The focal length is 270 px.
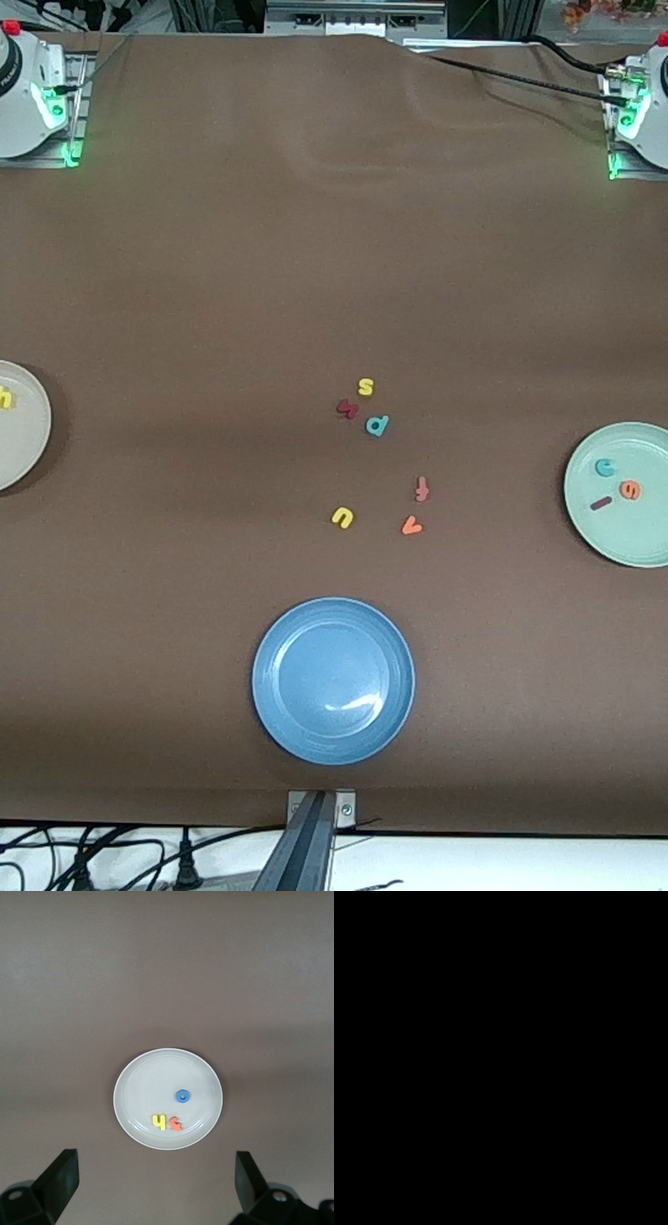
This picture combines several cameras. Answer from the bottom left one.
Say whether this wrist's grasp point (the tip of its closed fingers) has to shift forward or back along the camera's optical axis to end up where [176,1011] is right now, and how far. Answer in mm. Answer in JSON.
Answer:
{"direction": "forward", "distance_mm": 311}

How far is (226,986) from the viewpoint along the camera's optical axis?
18.24 inches

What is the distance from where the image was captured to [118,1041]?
489 millimetres

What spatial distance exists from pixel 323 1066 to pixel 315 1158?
0.653ft

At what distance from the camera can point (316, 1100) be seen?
0.51 meters

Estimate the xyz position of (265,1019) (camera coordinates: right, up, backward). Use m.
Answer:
(0.176, 0.069, -0.475)

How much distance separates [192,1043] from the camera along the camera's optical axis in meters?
0.49

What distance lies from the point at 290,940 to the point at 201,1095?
0.31 metres

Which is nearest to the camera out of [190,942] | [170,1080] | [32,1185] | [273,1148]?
[32,1185]

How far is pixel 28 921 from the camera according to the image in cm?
44.3

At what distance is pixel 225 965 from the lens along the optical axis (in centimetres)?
45.5

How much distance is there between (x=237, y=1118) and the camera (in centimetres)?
52.2

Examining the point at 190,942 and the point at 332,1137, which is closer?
the point at 190,942

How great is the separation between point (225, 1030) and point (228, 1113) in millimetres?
162

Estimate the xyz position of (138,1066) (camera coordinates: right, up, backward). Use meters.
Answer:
(-0.050, -0.014, -0.489)

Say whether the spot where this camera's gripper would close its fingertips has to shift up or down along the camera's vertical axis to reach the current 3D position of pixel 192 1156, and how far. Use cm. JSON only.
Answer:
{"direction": "down", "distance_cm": 14.1}

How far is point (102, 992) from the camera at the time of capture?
46.9cm

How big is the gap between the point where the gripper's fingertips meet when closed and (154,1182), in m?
0.44

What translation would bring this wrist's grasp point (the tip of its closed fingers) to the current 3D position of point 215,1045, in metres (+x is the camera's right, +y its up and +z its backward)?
(0.093, 0.084, -0.324)

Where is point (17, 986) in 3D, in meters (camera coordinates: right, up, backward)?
(-0.257, 0.122, -0.468)

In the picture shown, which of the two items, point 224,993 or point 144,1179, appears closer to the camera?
point 224,993

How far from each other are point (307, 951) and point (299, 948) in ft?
0.05

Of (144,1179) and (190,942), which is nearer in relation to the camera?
(190,942)

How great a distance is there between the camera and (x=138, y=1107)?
1.688ft

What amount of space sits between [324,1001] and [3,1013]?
0.57 meters

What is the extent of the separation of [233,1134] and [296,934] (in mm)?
380

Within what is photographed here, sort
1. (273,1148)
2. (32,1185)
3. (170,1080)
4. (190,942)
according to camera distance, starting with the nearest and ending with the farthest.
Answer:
(32,1185) < (190,942) < (170,1080) < (273,1148)
